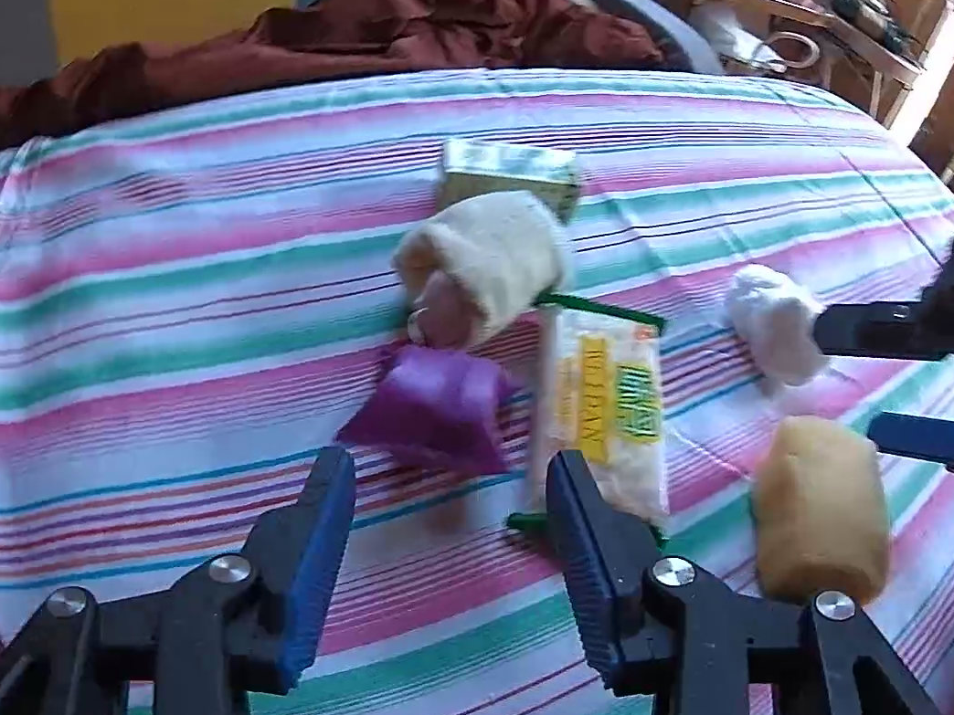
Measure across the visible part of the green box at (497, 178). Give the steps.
Actual size ≈ 7.3 cm
Edge pixels: (438, 171), (580, 188)
Size in the image = sqrt((580 - 438)^2 + (188 - 171)^2) = 143 px
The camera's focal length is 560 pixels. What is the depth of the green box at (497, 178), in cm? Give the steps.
Depth = focal length * actual size / size in the image = 560 * 7.3 / 143 = 28.6 cm
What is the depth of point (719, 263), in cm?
29.9
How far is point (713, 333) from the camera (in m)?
0.262
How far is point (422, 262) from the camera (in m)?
0.220
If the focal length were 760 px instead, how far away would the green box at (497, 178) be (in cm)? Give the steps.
Depth = focal length * actual size / size in the image = 760 * 7.3 / 143 = 38.8 cm
